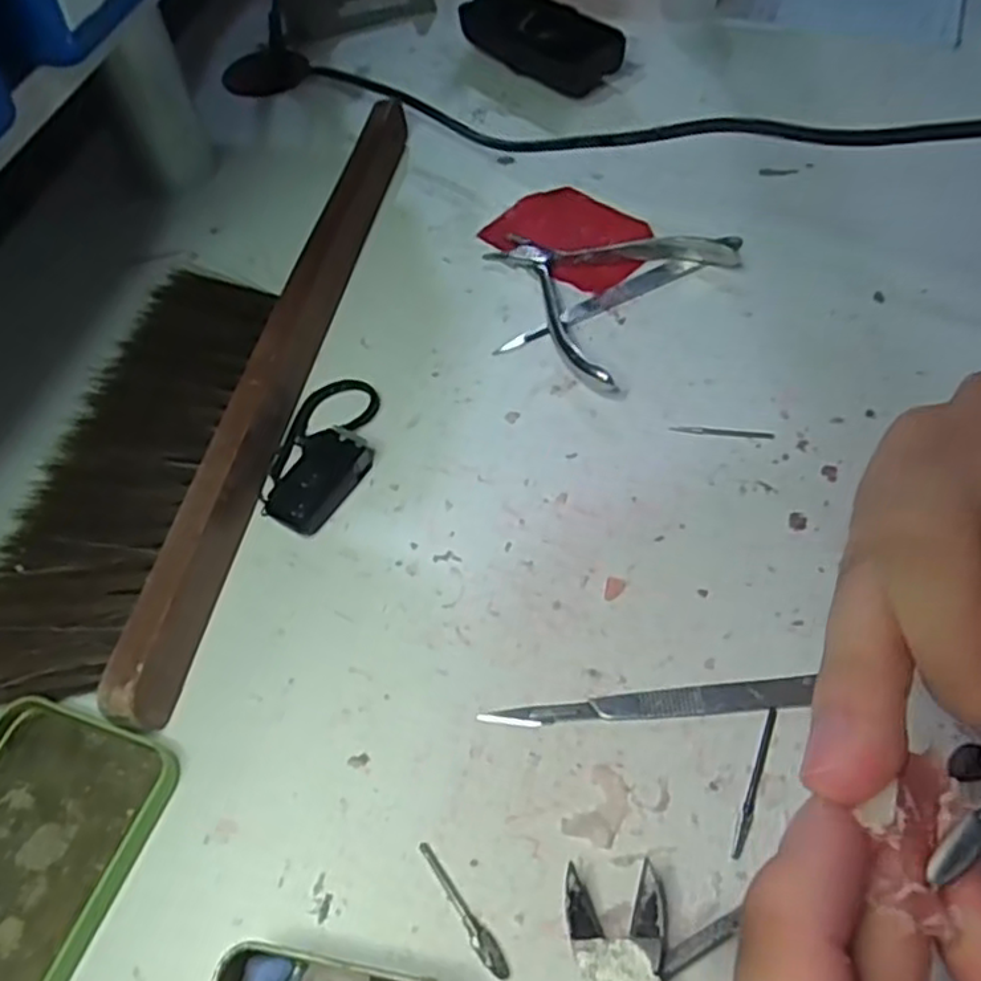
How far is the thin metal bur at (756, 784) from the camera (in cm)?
25.5
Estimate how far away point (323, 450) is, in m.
0.33
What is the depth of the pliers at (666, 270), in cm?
38.5
